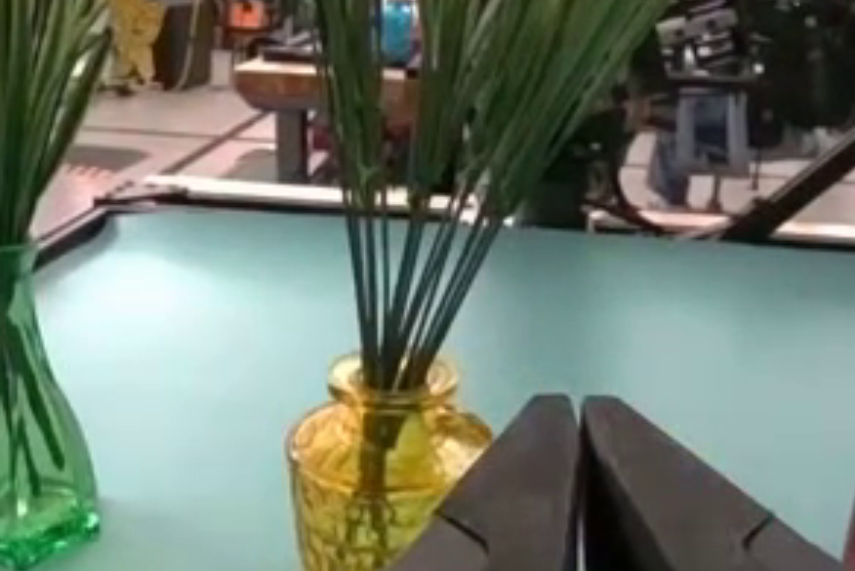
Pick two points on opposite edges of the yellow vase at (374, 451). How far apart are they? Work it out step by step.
Actual size ≈ 8.3 cm
Opposite edges: (299, 549), (444, 361)
Apparent size = sqrt((444 - 299)^2 + (549 - 361)^2) = 237 px
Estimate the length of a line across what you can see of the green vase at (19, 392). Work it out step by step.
Actual size ≈ 12.7 cm
Opposite edges: (19, 247), (19, 569)
Apparent size = 569 - 247 = 322 px
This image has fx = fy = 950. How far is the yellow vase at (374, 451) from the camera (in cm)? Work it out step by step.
Depth = focal length * actual size / apparent size = 950 * 8.3 / 237 = 33.3 cm
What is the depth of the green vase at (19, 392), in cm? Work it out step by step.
Depth = focal length * actual size / apparent size = 950 * 12.7 / 322 = 37.5 cm
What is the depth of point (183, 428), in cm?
47.6
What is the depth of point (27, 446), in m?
0.37
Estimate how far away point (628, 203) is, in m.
0.79
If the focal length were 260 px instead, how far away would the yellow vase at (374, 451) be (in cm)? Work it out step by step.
Depth = focal length * actual size / apparent size = 260 * 8.3 / 237 = 9.1 cm
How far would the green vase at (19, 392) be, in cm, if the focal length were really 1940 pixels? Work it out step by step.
Depth = focal length * actual size / apparent size = 1940 * 12.7 / 322 = 76.5 cm
